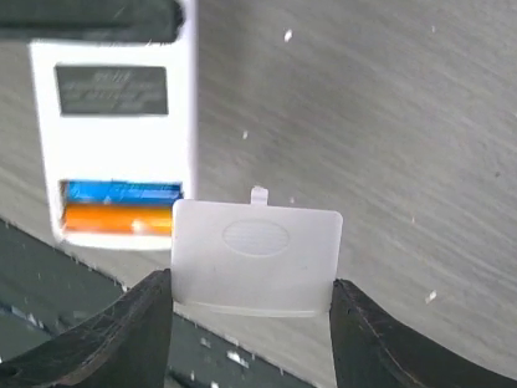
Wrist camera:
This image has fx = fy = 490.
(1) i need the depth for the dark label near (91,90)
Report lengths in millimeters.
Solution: 158
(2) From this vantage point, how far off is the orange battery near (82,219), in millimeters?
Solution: 178
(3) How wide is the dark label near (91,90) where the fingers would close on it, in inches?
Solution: 0.6
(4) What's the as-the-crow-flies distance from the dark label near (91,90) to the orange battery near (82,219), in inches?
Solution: 1.9
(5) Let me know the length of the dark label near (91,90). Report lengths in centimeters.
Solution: 3.5
